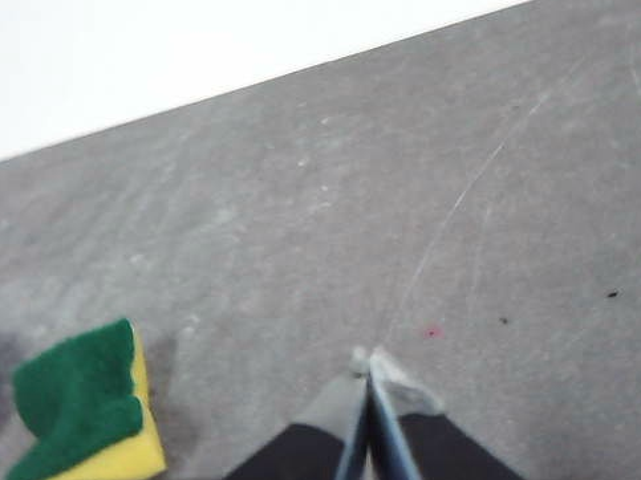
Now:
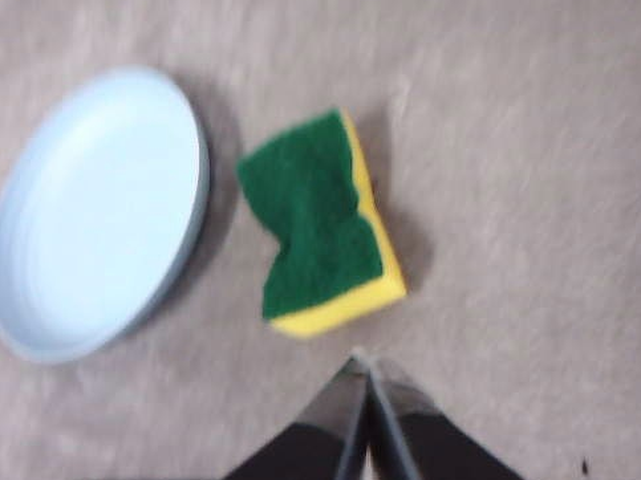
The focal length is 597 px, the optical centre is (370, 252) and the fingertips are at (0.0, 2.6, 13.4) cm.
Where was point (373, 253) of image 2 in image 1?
[136, 414]
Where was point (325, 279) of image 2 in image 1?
[80, 441]
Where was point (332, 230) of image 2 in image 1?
[98, 403]
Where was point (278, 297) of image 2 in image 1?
[22, 473]
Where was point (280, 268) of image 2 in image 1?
[34, 452]
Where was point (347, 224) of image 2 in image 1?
[115, 400]
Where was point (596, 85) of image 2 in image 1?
[341, 303]
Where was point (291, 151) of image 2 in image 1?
[74, 351]
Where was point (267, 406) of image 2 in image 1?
out of view
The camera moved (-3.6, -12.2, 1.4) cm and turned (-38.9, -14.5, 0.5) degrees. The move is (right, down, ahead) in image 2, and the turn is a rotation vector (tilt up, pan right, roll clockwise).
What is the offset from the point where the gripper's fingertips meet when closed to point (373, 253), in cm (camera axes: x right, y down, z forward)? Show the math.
Same point in image 1: (136, 414)
Lens distortion: small
Corrected for the turn = (136, 414) rotated by (38.9, 14.5, -0.5) degrees = (295, -8)
Shift in y = -8 - 253 = -261 px
Pixels from centre = -8 - 252 = -260 px
Depth = (focal length * move down - pixels from centre * move ahead) / shift = (597 * (-12.2) - (-260) * 1.4) / (-261) = (-7283.4 - (-364)) / (-261) = -6919.4 / (-261) = 26.5 cm
Right of the camera = (x - centre x) * depth / focal length = (373 - 370) * 26.5 / 597 = 0.1 cm
Down from the camera = (y - centre y) * depth / focal length = (253 - 252) * 26.5 / 597 = 0.0 cm
From the fingertips = (right, down, depth) - fingertips = (0.1, 0.0, 26.5) - (0.0, 2.6, 13.4) = (0.1, -2.6, 13.1) cm
If I closed now, would that point be between the fingertips? no
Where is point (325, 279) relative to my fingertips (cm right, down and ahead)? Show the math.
Same point in image 1: (80, 441)
Lens distortion: small
Corrected for the turn = (80, 441) rotated by (38.9, 14.5, -0.5) degrees = (250, 20)
Shift in y = 20 - 279 = -259 px
Pixels from centre = 20 - 252 = -232 px
Depth = (focal length * move down - pixels from centre * move ahead) / shift = (597 * (-12.2) - (-232) * 1.4) / (-259) = (-7283.4 - (-324.8)) / (-259) = -6958.6 / (-259) = 26.9 cm
Right of the camera = (x - centre x) * depth / focal length = (325 - 370) * 26.9 / 597 = -2.0 cm
Down from the camera = (y - centre y) * depth / focal length = (279 - 252) * 26.9 / 597 = 1.2 cm
From the fingertips = (right, down, depth) - fingertips = (-2.0, 1.2, 26.9) - (0.0, 2.6, 13.4) = (-2.0, -1.4, 13.5) cm
If I closed now, would that point be between the fingertips? no
